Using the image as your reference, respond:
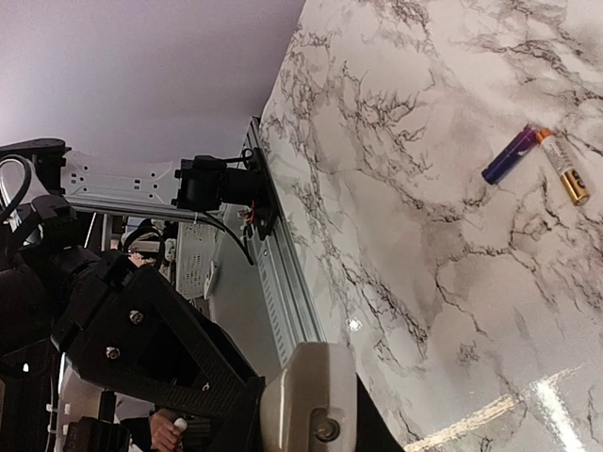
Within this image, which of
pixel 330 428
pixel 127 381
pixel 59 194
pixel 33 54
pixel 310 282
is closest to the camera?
pixel 330 428

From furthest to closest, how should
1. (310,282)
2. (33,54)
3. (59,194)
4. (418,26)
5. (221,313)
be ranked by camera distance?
1. (221,313)
2. (33,54)
3. (59,194)
4. (310,282)
5. (418,26)

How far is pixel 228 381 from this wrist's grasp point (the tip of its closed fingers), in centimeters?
4.2

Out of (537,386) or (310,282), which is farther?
(310,282)

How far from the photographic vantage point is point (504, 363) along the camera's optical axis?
14.3cm

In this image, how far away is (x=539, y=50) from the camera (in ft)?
0.433

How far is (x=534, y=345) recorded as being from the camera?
12.9 centimetres

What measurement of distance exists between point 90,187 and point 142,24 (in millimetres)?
330

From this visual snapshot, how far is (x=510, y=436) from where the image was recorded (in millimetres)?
126

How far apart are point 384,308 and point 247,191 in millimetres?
342

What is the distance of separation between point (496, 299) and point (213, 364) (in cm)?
15.4

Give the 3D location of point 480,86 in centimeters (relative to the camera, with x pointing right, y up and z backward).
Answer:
(12.2, 9.0, -17.6)

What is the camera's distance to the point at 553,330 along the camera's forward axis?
0.121 meters

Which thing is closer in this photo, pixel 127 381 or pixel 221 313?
pixel 127 381

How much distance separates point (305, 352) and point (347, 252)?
24.7cm

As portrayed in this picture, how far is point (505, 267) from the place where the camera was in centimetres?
15.5

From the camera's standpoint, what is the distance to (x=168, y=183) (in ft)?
1.543

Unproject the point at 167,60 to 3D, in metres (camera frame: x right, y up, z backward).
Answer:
(-0.250, 0.321, -0.552)

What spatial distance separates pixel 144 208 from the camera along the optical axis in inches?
30.46

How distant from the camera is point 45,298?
172 millimetres

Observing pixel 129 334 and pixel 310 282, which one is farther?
pixel 310 282

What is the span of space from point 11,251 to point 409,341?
0.998 ft

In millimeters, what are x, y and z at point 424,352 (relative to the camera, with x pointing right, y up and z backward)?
(91, -90, -202)

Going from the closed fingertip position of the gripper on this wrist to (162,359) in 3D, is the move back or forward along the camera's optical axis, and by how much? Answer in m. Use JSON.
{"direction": "forward", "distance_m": 0.050}

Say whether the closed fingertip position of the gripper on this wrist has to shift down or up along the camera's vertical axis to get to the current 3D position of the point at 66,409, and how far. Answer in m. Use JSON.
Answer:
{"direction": "down", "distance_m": 0.054}

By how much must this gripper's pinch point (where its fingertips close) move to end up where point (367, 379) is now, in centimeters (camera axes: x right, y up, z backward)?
(6.1, -8.2, -15.9)

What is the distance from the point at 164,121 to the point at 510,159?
26.13 inches
